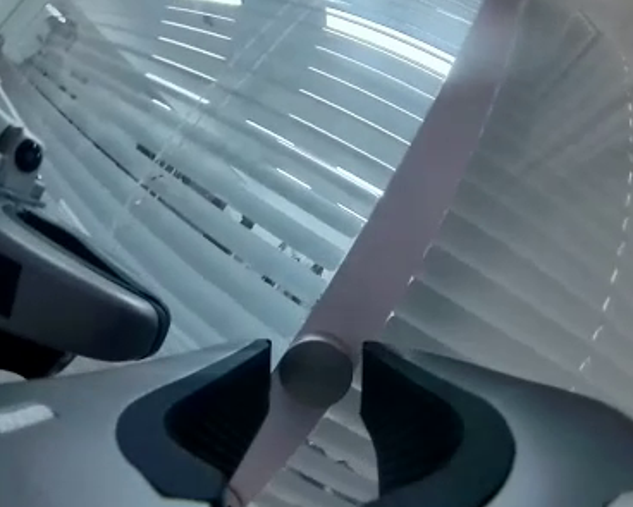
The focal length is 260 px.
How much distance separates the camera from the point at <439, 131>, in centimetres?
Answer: About 13.0 cm.
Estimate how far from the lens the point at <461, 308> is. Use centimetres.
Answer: Depth: 13.8 cm.
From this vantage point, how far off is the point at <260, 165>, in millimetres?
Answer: Depth: 168 mm.
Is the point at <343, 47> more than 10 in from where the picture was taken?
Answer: No
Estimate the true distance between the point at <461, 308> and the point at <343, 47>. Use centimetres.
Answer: I'd say 21.1 cm.
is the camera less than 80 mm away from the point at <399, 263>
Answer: No
